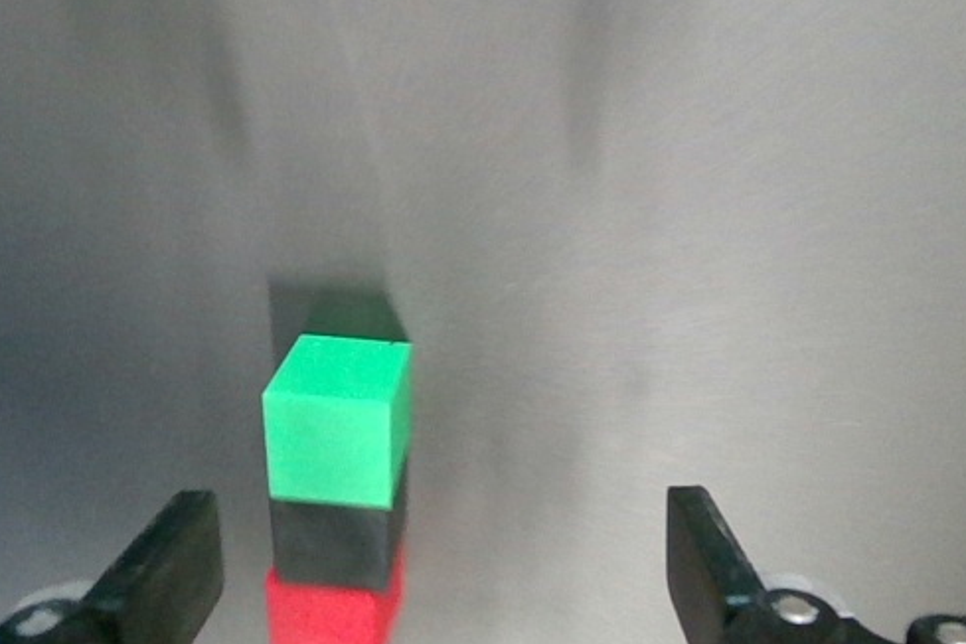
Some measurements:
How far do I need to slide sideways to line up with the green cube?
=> 1.1 inches to the left.
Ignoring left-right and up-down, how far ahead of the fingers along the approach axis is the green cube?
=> Approximately 1.1 inches.
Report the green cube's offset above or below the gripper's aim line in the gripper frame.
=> 0.9 inches up.
